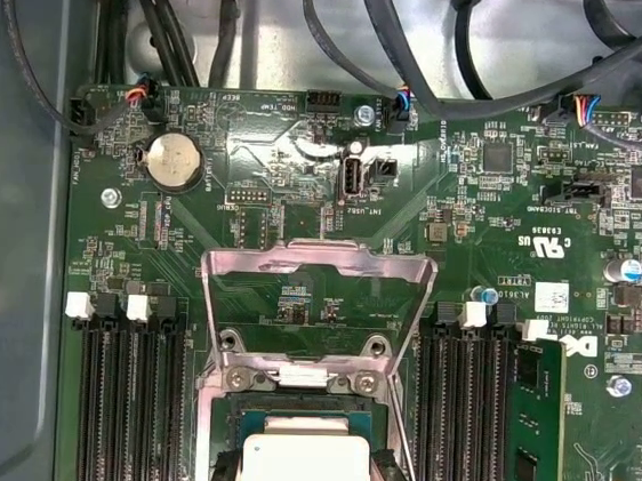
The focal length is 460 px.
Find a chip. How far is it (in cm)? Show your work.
Position in the image: (498, 153)
Edge pixels: (483, 158), (512, 158)
Size in the image = 512 − 483 = 29 px
Physical size ≈ 1.1 cm
Distance = focal length × physical size ÷ size in the image = 460 × 1.1 ÷ 29 = 17.4 cm
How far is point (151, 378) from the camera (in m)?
0.166
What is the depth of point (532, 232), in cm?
17.2
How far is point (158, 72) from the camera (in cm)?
18.8
